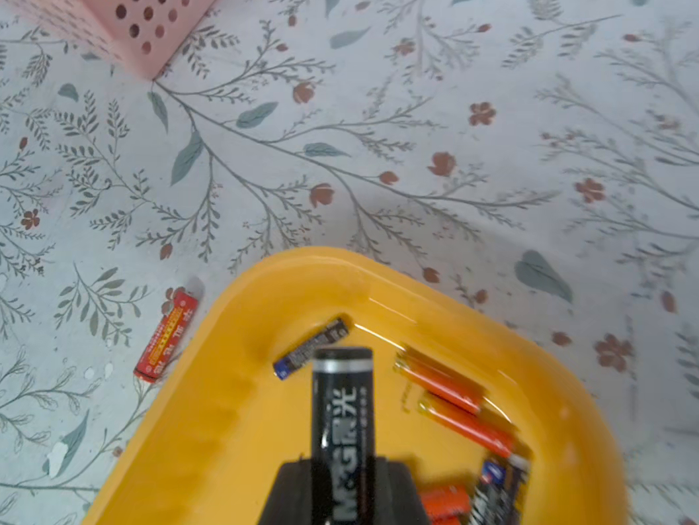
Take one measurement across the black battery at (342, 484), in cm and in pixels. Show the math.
True size ≈ 1.1 cm
Endpoints: (313, 484), (373, 484)
Size in pixels = 373 - 313 = 60 px
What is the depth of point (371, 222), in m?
0.265
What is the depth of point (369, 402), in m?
0.090
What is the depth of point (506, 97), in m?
0.277
